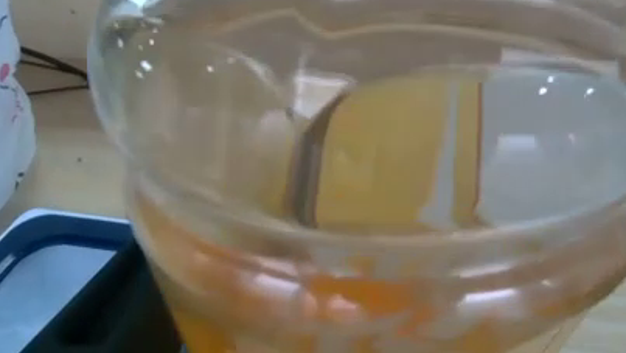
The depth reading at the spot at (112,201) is 34cm.
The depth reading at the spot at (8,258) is 19cm.
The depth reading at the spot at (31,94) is 46cm.
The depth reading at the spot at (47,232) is 20cm.
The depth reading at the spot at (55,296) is 18cm.
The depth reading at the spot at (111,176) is 36cm.
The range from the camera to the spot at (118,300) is 9cm.
